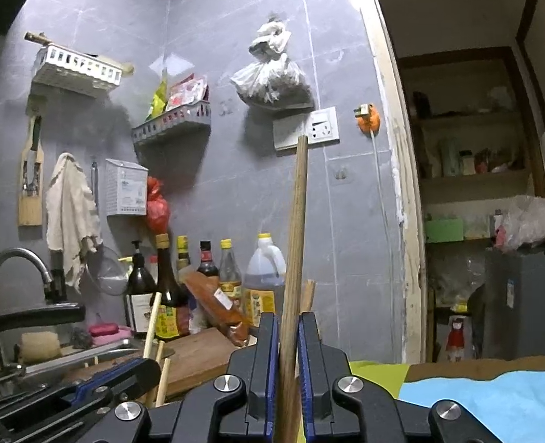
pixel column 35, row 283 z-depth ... 623 mm
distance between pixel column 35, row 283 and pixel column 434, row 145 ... 2056 mm
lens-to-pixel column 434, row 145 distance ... 1768 mm
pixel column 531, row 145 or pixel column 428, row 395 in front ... pixel column 428, row 395
